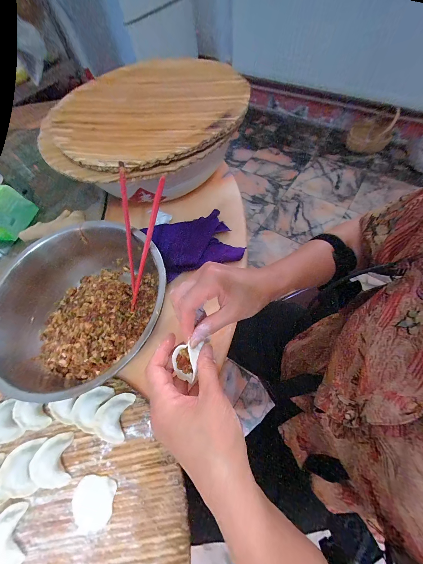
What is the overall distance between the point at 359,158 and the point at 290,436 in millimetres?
2100

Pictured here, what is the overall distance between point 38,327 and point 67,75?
1.895 metres

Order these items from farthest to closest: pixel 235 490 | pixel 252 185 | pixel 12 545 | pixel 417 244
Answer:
1. pixel 252 185
2. pixel 12 545
3. pixel 417 244
4. pixel 235 490

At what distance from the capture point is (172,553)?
8.94 inches

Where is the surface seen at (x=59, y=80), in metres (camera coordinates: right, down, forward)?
(-1.035, -1.373, 1.406)

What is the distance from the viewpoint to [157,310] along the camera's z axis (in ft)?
0.847

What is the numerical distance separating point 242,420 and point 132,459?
0.750 meters

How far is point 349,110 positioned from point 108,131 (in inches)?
86.77

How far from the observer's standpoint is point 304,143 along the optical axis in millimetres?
1818

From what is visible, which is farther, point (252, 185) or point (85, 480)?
point (252, 185)

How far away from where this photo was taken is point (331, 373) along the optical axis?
273 mm

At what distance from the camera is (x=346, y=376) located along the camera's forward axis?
0.831 feet

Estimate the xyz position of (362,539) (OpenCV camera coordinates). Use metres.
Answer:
(0.123, 0.209, 0.168)

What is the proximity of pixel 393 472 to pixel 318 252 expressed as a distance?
0.784 feet

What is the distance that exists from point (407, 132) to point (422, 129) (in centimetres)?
9.8

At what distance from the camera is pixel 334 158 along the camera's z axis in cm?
167.9

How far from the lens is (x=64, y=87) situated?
144.9 cm

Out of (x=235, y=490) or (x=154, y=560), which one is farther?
(x=154, y=560)

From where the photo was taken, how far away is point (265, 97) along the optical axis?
2042 mm

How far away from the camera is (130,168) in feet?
1.035

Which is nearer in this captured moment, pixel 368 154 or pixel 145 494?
pixel 145 494

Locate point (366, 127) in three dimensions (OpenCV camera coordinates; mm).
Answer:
(1370, -1365, 1821)

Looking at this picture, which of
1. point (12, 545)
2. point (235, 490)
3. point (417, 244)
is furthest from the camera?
point (12, 545)
